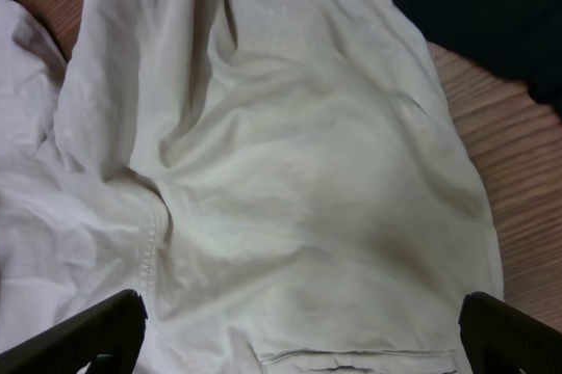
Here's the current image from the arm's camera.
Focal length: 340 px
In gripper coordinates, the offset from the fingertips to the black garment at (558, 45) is 0.151 m to the right, 0.065 m up and 0.144 m forward.
